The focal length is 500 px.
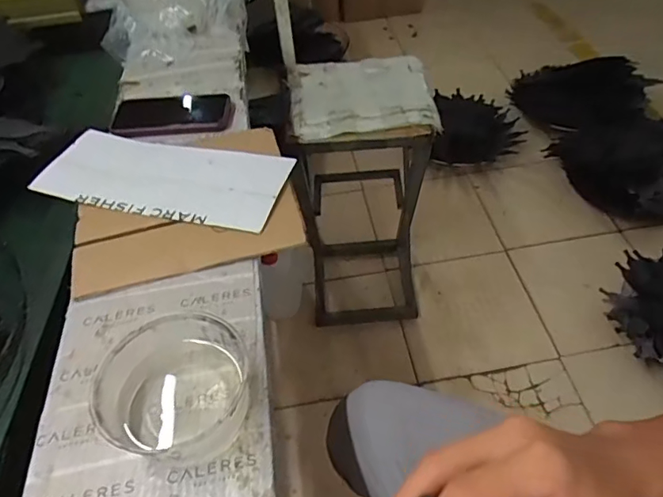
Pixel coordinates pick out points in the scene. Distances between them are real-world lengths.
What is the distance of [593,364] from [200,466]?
1229 mm

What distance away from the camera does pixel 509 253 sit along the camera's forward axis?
160.9 cm

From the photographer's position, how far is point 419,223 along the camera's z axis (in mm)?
1711

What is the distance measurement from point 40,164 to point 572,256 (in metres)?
1.465

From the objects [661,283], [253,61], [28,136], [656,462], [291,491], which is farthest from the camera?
[253,61]

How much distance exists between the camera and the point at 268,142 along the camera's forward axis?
682 millimetres

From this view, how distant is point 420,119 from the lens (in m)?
0.995

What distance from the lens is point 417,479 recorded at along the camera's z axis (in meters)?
0.268

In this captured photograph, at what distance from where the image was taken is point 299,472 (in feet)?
3.916

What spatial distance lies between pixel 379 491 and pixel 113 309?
0.354 metres

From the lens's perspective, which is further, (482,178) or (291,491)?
(482,178)

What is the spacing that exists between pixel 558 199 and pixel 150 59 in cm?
139.1

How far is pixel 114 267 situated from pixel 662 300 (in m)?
1.410

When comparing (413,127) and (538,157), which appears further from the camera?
(538,157)

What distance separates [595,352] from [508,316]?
0.803 feet

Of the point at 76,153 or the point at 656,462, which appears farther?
the point at 76,153

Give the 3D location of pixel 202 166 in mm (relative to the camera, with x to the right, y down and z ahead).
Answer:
(-161, -103, 638)

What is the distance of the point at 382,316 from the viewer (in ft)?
4.834

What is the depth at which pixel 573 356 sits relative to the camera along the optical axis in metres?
1.351

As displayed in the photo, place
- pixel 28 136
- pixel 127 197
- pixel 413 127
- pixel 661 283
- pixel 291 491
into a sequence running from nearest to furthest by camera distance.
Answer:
1. pixel 127 197
2. pixel 28 136
3. pixel 413 127
4. pixel 291 491
5. pixel 661 283

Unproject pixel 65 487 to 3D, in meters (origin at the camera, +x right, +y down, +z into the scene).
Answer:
(-0.210, 0.189, 0.407)

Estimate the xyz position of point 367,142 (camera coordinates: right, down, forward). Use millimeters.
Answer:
(74, -214, 1012)

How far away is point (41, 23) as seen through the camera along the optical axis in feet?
3.430
